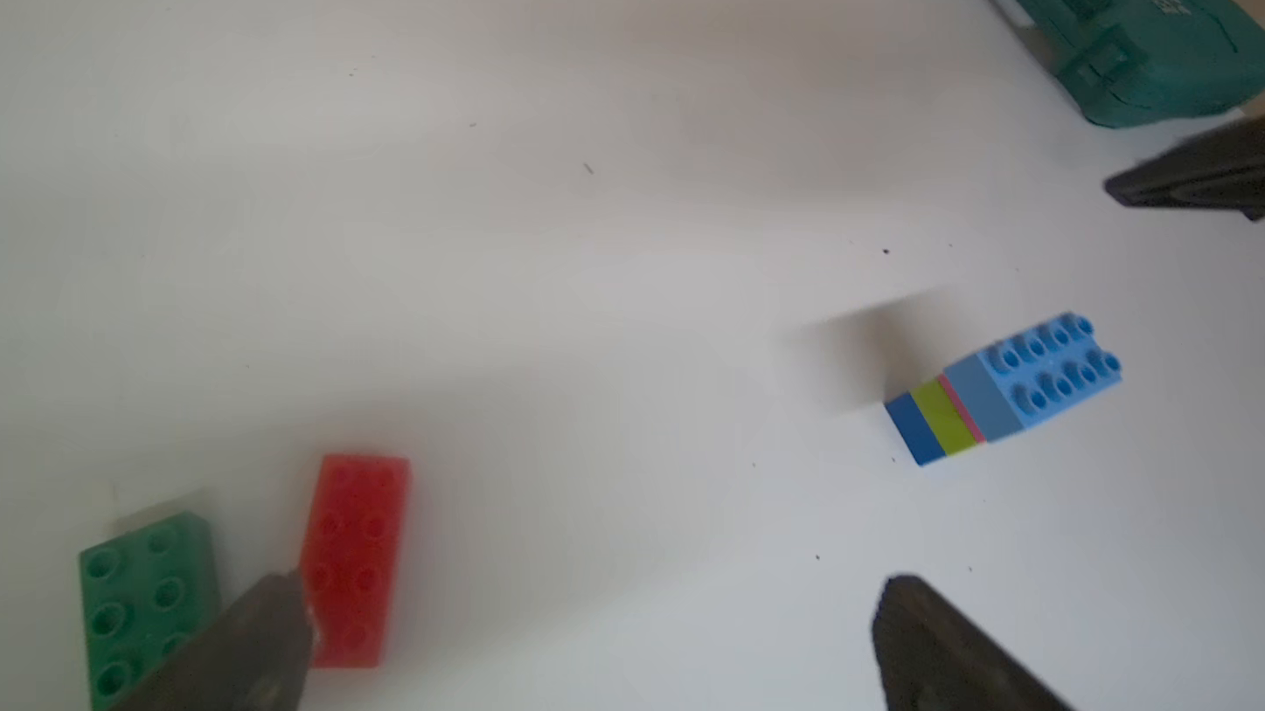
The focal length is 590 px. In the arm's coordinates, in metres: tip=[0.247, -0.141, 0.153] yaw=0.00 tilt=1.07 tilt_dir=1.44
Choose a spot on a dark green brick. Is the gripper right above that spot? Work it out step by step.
Dark green brick: pixel (149, 572)
Where the gripper would land: (503, 649)
Error right in the picture: about -0.118 m
Error up in the picture: about 0.019 m
Picture right, in the arm's axes = (cos(yaw), sin(yaw)) = (cos(0.00), sin(0.00)) = (1.000, 0.000)
Picture up, in the arm's axes = (-sin(yaw), cos(yaw)) = (0.000, 1.000)
Move = error right * picture right + error up * picture up = -0.118 * (1.000, 0.000) + 0.019 * (0.000, 1.000) = (-0.118, 0.019) m
Goal = tip + move = (0.247, -0.141) + (-0.118, 0.019) = (0.129, -0.122) m
Length of the move = sqrt((-0.118)^2 + 0.019^2) = 0.120 m
Lined up (within 0.02 m)? 0.120 >= 0.02, so no
